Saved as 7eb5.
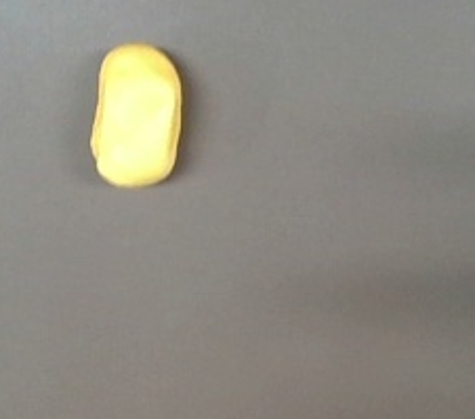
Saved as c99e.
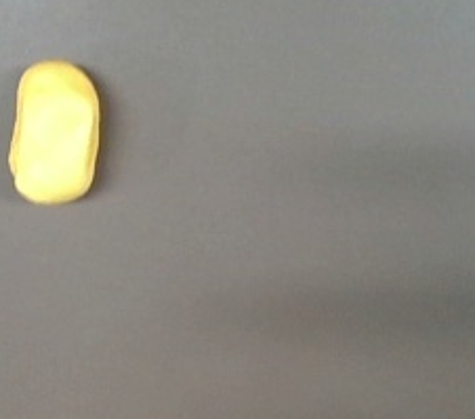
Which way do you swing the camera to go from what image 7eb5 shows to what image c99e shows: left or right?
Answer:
right
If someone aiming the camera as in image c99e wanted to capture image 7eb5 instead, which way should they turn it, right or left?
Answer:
left
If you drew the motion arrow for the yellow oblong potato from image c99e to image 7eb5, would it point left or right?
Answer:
right
